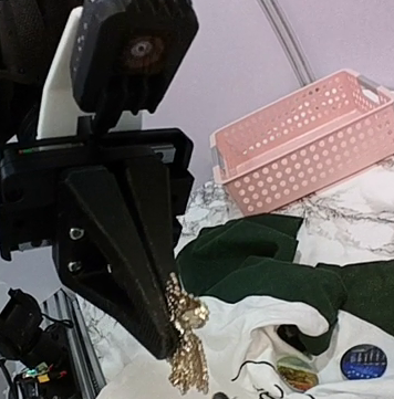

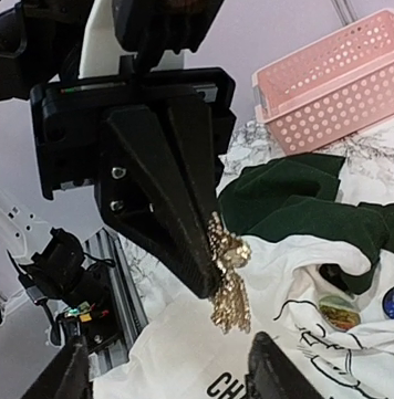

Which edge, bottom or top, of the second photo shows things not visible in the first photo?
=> Bottom
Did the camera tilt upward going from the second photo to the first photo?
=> Yes
